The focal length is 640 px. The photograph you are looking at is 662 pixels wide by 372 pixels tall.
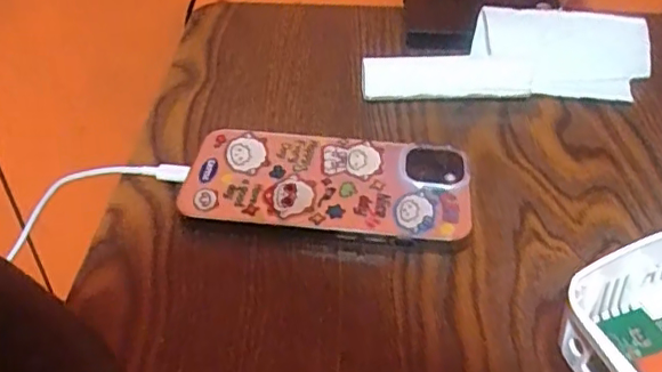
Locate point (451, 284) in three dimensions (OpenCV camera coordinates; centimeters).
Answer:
(5.4, 4.4, 28.9)

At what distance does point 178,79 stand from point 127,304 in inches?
6.45

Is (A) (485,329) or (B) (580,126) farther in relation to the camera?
(B) (580,126)

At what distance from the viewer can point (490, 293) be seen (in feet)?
0.934

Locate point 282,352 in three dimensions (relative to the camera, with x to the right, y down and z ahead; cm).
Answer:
(-2.0, 6.8, 26.3)

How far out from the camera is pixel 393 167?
0.329m

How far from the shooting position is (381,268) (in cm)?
29.4

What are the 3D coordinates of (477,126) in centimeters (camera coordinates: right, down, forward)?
(8.7, -3.6, 38.1)

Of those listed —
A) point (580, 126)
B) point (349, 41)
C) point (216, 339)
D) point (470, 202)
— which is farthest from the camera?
point (349, 41)

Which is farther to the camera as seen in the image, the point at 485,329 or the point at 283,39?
the point at 283,39

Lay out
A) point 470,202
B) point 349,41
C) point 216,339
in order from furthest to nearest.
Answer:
point 349,41
point 470,202
point 216,339

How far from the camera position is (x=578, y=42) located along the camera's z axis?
0.400 meters

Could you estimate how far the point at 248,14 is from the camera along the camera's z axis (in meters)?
0.451

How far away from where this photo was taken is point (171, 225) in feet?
0.998

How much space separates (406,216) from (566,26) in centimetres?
19.1

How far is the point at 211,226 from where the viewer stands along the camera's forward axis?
0.305m

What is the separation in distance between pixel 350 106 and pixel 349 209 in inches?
4.06

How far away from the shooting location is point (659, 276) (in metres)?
0.244

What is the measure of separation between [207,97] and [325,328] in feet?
0.558

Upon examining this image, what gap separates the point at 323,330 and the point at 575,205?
0.148 meters

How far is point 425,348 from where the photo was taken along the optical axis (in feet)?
0.872

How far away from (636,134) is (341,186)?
0.178 m

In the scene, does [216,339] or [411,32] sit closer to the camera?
[216,339]
